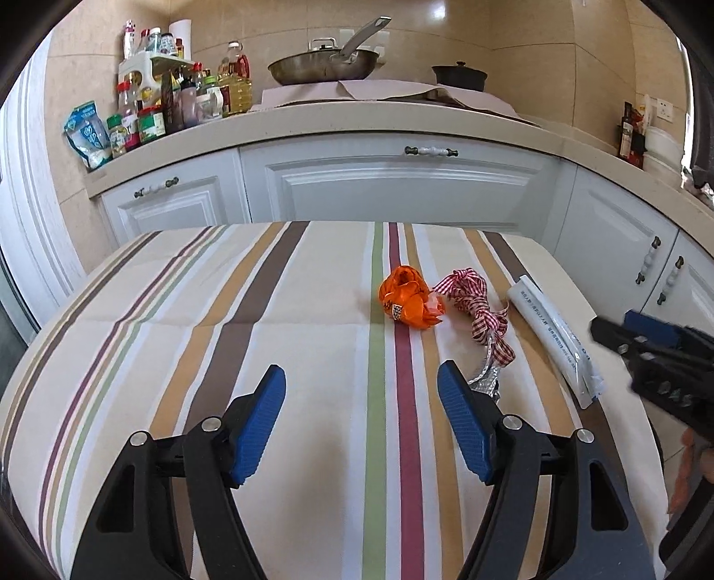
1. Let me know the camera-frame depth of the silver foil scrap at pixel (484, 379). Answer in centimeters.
16.4
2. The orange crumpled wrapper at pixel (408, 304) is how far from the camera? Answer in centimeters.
20.7
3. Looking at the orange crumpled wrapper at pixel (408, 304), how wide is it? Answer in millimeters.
39
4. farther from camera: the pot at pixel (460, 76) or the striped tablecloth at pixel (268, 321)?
pot
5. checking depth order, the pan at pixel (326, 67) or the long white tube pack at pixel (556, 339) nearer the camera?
long white tube pack
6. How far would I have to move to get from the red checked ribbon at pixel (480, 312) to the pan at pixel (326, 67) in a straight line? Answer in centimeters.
68.5
